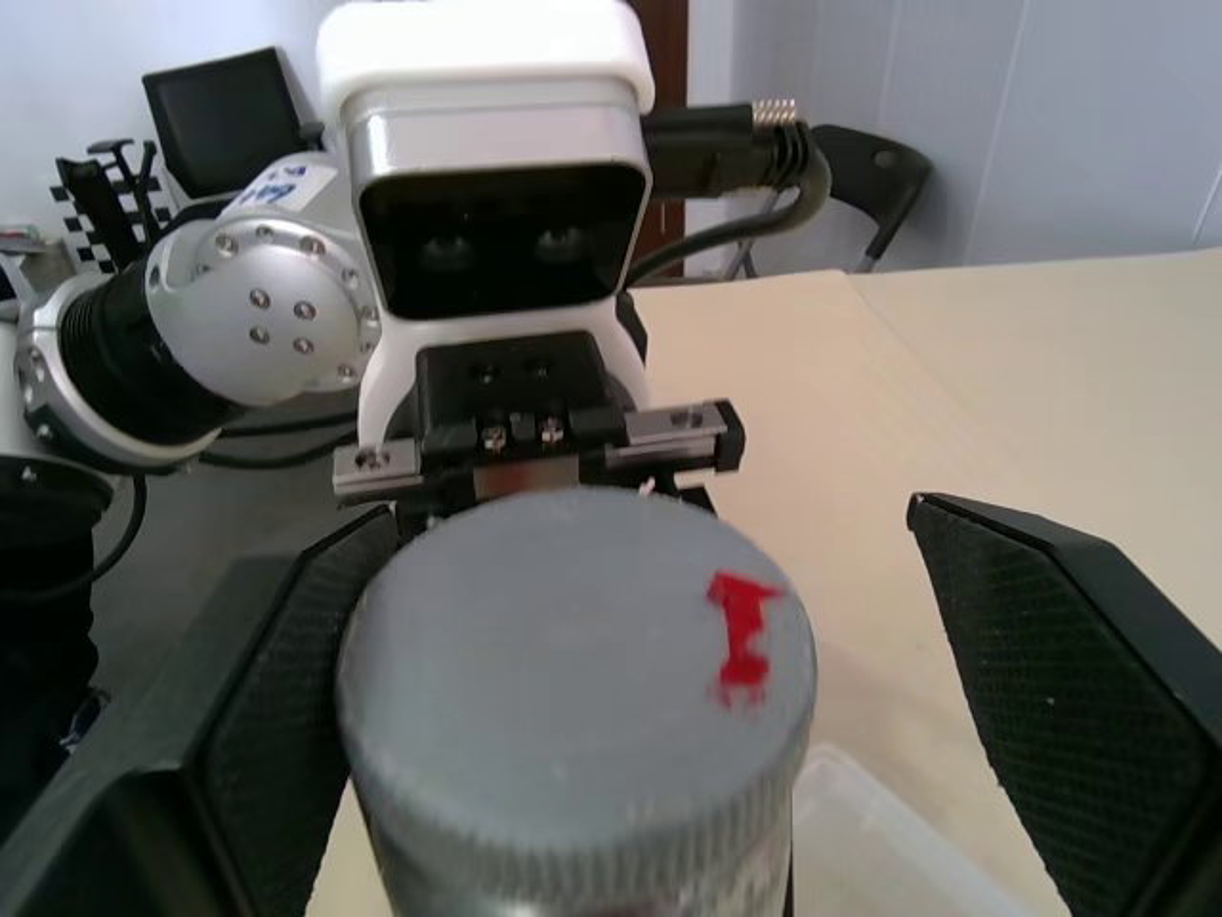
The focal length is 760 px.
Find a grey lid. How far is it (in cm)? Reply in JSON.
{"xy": [548, 746], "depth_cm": 6.5}
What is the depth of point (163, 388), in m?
0.218
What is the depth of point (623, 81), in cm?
10.4
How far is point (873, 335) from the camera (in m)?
0.529
